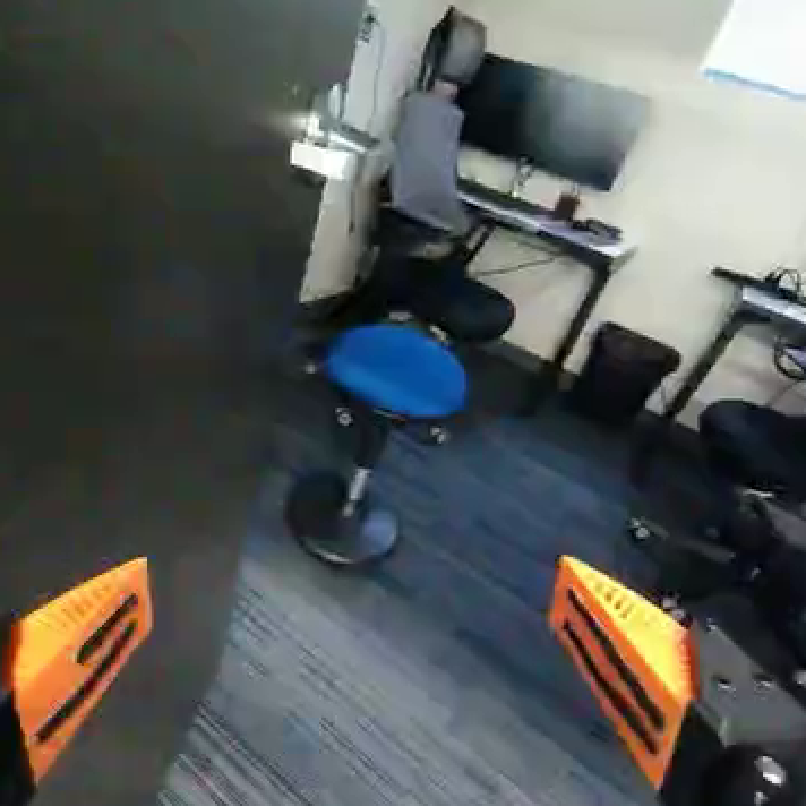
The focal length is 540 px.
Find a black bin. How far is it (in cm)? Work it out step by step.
Location: (628, 365)
Endpoints: (607, 422), (642, 336)
Size in the image = √((642 − 607)² + (422 − 336)²) = 93 px
Real size ≈ 41.3 cm
Depth = focal length × real size / size in the image = 540 × 41.3 / 93 = 239.8 cm
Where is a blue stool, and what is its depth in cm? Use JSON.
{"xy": [397, 376], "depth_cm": 117.0}
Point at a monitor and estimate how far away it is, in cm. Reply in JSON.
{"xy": [562, 123], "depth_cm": 234.4}
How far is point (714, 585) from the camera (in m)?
1.652
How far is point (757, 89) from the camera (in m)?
2.039
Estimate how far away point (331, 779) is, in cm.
100.4
